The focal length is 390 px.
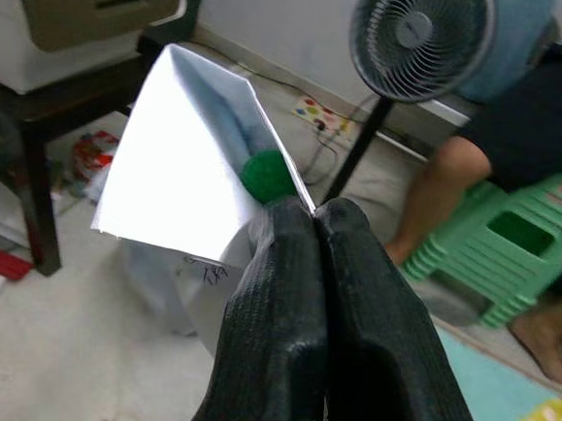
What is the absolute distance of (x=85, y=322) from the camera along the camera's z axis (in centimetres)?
85.0

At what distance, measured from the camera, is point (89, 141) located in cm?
104.0

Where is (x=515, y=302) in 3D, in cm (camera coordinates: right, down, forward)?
(67.4, 26.3, 113.9)

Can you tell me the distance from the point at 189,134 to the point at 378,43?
0.731m

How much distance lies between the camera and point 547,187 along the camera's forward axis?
96.2 centimetres

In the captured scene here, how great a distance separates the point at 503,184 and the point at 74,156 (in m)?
1.076

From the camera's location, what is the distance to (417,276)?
123.4 centimetres

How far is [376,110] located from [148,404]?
0.799 metres

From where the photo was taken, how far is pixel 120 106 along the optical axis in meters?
0.788

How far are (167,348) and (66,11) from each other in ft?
2.220

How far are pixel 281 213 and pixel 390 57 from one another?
748mm

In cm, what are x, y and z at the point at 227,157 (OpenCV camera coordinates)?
(-1.7, -1.6, 12.1)

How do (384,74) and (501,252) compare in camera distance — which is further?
(501,252)

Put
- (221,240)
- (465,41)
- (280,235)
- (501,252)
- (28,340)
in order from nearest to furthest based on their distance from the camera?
(280,235) → (221,240) → (465,41) → (28,340) → (501,252)

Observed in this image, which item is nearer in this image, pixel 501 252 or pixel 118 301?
pixel 118 301

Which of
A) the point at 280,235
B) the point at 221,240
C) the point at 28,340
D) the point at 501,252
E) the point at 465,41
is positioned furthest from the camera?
the point at 501,252

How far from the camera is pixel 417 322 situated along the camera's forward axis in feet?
0.204

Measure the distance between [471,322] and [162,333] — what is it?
0.913 meters

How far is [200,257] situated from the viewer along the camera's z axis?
10.5 centimetres

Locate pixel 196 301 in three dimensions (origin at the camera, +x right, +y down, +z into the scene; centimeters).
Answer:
(-2.6, 2.7, 11.9)

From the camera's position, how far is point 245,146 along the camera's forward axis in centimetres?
12.4

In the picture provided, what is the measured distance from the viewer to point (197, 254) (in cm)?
10.3

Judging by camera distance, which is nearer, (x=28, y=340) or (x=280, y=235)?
(x=280, y=235)
